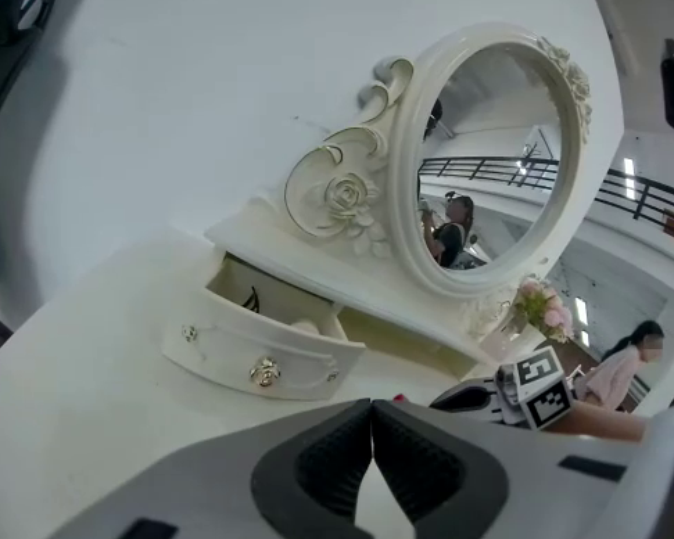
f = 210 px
How far is point <262, 186> to the drawer seen at <260, 349>? I need it in centimeters. -> approximately 27.4cm
Measure point <280, 297> to point <479, 230>, straight line. I need it in centimeters. -> approximately 443.8cm
If I'm looking through this camera, how far away is the drawer seen at <260, 349>? I need it in centimeters. -> approximately 15.3cm
